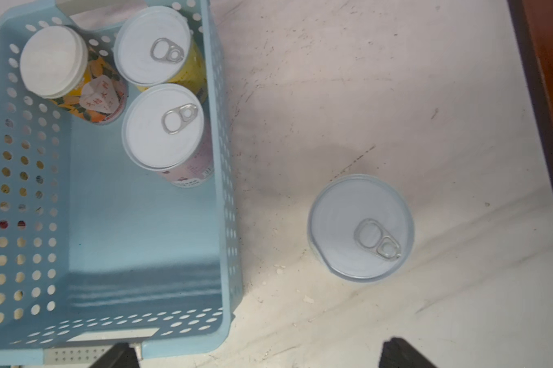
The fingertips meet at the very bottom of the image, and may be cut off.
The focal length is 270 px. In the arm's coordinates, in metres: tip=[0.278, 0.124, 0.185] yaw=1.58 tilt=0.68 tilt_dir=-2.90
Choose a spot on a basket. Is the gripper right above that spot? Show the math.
Basket: at (132, 235)
Going straight down, the gripper lands at: (290, 293)
Gap right in the image: about -0.169 m
Gap up in the image: about 0.052 m
Image right, in the arm's axes = (cos(yaw), sin(yaw)) = (cos(1.58), sin(1.58)) = (-0.009, 1.000)
Image up, in the arm's axes = (-sin(yaw), cos(yaw)) = (-1.000, -0.009)
Move = gap right * image right + gap up * image up = -0.169 * (-0.009, 1.000) + 0.052 * (-1.000, -0.009) = (-0.050, -0.169) m
Goal = tip + move = (0.278, 0.124) + (-0.050, -0.169) = (0.228, -0.045) m
Distance to move = sqrt((-0.050)^2 + (-0.169)^2) = 0.176 m
Lined up (within 0.02 m)? 0.176 >= 0.02, so no
